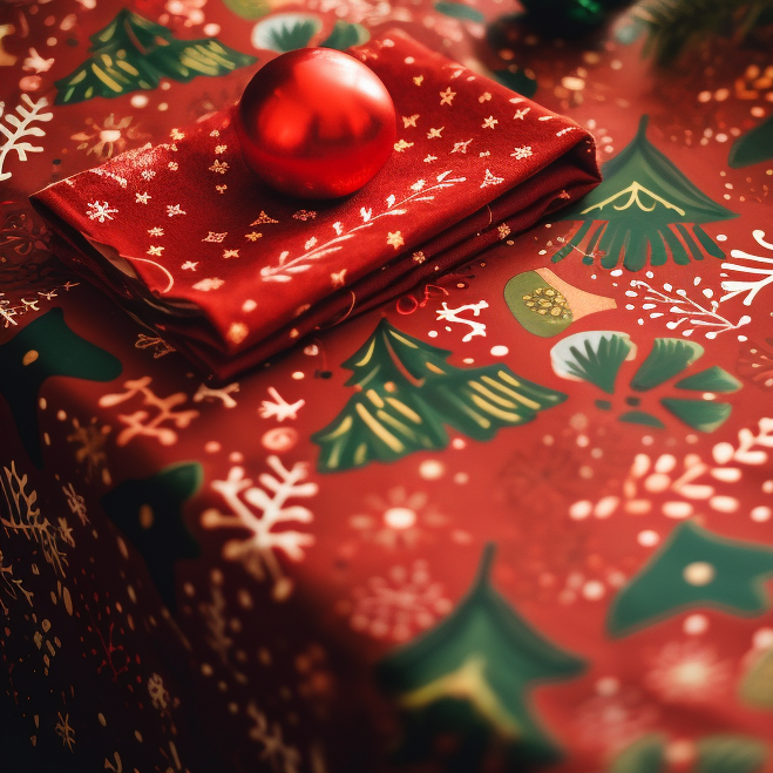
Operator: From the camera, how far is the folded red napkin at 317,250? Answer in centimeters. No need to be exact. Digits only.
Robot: 60
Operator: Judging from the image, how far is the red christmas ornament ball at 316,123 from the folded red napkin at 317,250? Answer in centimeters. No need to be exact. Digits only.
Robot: 5
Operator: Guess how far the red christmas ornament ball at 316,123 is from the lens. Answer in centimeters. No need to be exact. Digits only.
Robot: 60
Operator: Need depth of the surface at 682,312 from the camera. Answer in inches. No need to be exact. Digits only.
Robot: 24
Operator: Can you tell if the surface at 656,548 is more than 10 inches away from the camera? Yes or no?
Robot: yes
